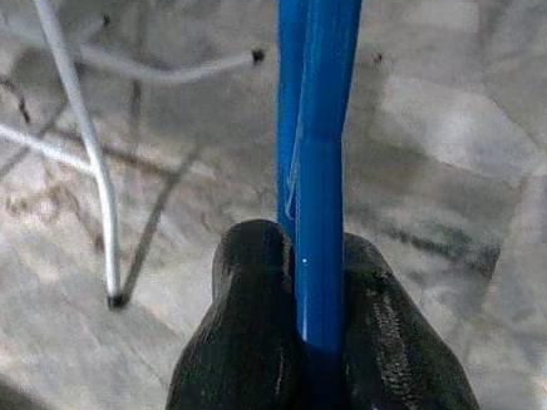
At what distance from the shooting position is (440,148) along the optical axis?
0.84 m

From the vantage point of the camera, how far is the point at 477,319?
718mm

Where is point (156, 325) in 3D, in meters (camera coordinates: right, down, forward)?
(-0.200, 0.206, 0.858)

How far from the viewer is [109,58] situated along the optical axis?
824mm

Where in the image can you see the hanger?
(320, 110)

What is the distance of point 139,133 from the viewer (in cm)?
105.7

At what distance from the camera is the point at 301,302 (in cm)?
6.5

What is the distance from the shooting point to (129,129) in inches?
42.09

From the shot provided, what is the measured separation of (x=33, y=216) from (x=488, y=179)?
2.870 ft

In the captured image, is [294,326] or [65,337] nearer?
[294,326]

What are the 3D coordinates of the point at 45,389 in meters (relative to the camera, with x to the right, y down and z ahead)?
(-0.398, 0.323, 0.870)

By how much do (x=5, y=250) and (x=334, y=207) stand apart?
112.4 cm

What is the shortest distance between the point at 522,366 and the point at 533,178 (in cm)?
28.1

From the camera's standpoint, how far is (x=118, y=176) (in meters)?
1.02

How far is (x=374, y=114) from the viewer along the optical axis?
0.90 metres

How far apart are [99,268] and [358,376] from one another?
3.116 feet
